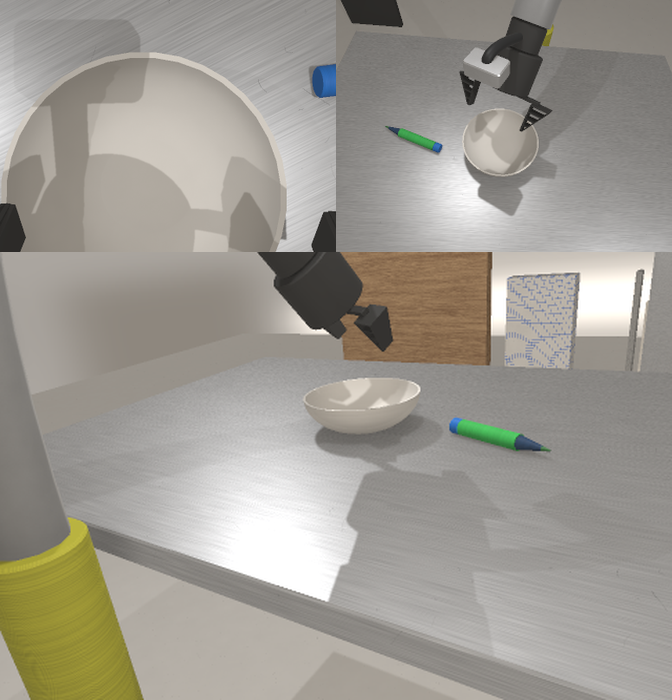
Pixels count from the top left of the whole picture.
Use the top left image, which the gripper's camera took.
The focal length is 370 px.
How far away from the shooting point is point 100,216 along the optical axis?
23.3 cm

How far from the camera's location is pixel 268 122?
237 millimetres

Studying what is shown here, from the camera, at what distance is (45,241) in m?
0.213

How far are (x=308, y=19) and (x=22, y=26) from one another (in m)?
0.183

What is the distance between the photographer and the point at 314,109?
0.237m

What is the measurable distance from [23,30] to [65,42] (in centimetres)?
2.9

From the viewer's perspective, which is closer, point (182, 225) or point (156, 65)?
point (156, 65)

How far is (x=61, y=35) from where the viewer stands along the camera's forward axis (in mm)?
243

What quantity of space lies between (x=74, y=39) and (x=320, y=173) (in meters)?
0.178

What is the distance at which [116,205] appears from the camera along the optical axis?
23.3 cm

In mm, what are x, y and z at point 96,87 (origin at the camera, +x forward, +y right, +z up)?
(216, -41, 22)

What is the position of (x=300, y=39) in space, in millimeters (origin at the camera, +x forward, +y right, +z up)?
(239, 83, 54)

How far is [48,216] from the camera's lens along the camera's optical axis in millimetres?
219

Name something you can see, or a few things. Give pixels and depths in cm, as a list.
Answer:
- bowl [145,186]: 23.3 cm

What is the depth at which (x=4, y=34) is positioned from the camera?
245mm

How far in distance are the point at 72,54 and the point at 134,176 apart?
0.088m
